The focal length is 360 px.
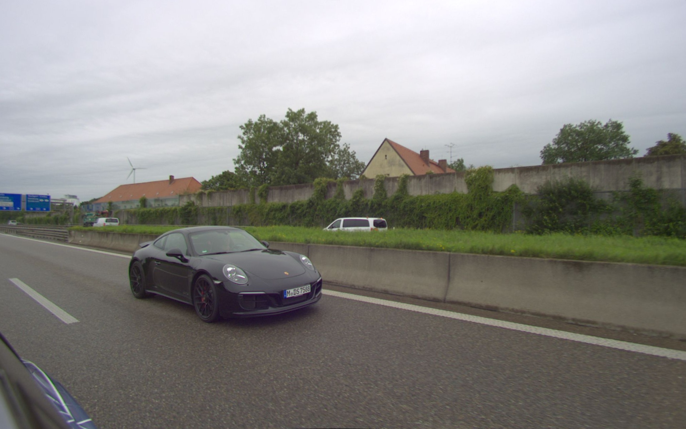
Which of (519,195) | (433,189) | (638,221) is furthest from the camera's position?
(433,189)

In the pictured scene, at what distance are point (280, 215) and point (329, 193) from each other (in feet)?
24.3

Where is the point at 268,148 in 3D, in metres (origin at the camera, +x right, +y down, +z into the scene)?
(-9.13, -8.24, 46.76)

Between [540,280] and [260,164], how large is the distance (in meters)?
48.6

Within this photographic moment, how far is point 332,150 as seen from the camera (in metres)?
47.0

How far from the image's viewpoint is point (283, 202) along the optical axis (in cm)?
4523

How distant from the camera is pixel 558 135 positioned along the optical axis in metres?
69.1

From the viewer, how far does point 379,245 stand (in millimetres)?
7248

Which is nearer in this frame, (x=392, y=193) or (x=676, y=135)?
(x=392, y=193)

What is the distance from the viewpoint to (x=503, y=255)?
18.5ft

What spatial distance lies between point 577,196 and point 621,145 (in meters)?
52.8

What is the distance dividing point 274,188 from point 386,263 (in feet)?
133

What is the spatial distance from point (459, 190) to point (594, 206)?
32.9 feet

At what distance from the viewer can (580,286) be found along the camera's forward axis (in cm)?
486

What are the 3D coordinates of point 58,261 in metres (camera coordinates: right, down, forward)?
(-10.14, 1.69, 12.95)

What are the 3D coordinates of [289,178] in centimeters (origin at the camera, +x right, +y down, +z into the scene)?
(-635, -449, 4692)

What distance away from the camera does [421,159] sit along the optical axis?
52724 mm

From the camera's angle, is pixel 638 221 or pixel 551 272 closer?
pixel 551 272

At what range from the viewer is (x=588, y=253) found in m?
4.98

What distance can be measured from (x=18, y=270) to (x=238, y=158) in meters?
40.3

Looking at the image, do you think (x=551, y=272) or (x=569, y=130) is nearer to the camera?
(x=551, y=272)

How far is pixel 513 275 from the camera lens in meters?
5.42

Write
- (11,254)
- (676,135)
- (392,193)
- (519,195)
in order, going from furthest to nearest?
(676,135) > (392,193) > (519,195) > (11,254)
